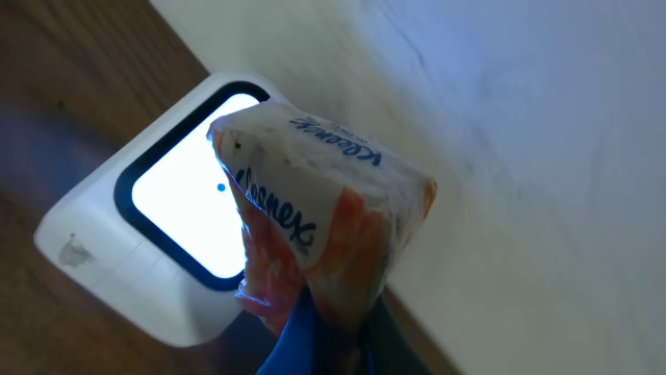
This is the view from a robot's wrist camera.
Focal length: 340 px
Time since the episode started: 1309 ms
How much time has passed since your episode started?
1309 ms have passed since the episode started.
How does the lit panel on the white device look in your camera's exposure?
It is overexposed and looks almost pure white.
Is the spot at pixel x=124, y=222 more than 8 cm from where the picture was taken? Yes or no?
yes
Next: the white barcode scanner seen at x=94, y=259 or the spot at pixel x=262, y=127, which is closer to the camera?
the spot at pixel x=262, y=127
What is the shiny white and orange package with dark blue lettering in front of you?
A Kleenex tissue pack
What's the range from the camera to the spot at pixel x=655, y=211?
16.2 cm
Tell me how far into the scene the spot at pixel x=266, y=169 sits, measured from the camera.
7.2 cm
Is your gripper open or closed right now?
Closed on an object
